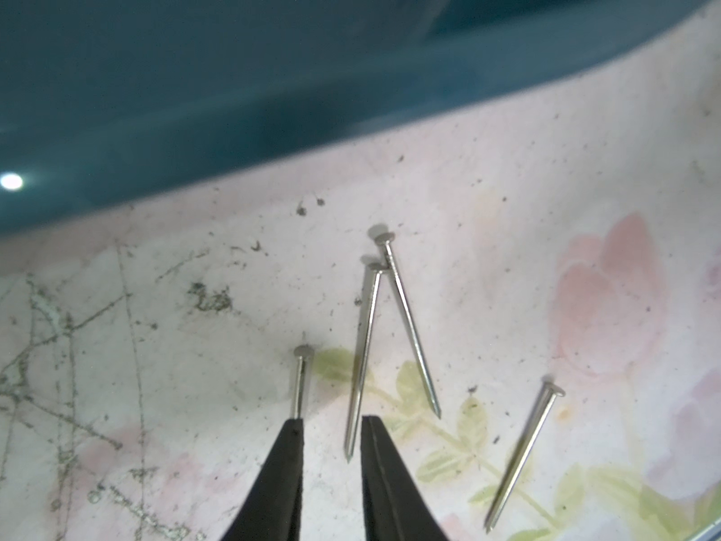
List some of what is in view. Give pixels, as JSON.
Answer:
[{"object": "teal storage box", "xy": [140, 117]}]

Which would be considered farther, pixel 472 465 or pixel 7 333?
pixel 472 465

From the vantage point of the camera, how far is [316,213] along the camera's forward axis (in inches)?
3.67

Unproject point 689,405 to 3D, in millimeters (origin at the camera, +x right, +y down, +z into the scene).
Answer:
(155, 60, 160)

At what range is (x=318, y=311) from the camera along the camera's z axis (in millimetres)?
102

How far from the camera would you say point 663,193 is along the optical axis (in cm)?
12.3

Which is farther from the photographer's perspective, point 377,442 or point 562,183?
point 562,183

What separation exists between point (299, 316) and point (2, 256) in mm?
84

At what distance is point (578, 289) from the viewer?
125 millimetres

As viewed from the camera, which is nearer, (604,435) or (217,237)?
(217,237)

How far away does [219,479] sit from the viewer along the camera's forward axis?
0.11 meters

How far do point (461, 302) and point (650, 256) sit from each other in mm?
80

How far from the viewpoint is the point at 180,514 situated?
0.11 metres

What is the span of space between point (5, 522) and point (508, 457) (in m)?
0.19

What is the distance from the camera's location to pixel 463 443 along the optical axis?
13.2cm

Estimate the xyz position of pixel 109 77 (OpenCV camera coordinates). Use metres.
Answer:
(-0.065, -0.047, 0.072)

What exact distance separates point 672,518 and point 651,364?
0.330 ft

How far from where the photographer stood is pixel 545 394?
0.444ft
